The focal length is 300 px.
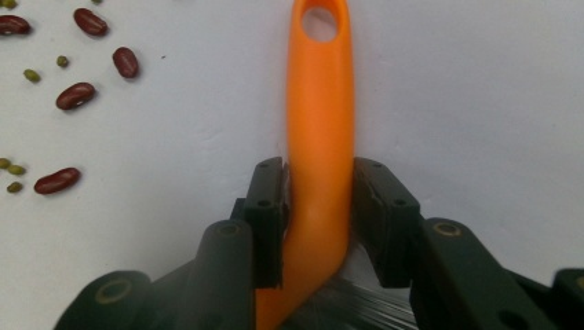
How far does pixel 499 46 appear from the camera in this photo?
120 millimetres

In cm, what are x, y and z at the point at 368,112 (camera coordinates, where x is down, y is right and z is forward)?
(-2.0, 3.0, 11.6)

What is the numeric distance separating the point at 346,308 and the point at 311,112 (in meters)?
0.058

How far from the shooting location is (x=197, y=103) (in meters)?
0.120

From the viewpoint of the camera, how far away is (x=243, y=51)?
12.5 cm

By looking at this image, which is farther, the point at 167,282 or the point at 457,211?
the point at 457,211

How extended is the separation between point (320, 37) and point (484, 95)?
6.9 centimetres

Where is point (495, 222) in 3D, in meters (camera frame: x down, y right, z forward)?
(0.020, 0.071, 0.104)

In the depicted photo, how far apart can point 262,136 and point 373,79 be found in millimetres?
50

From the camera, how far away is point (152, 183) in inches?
4.46

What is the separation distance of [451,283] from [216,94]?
10.2 cm

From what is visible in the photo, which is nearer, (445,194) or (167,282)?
(167,282)

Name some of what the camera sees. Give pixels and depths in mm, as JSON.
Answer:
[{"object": "small brush", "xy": [320, 124], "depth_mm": 90}]

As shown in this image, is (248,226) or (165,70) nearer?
(248,226)

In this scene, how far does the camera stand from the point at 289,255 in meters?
0.083

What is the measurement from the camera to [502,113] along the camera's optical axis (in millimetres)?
114

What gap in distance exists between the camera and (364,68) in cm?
12.1

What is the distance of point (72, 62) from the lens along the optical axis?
0.127 metres
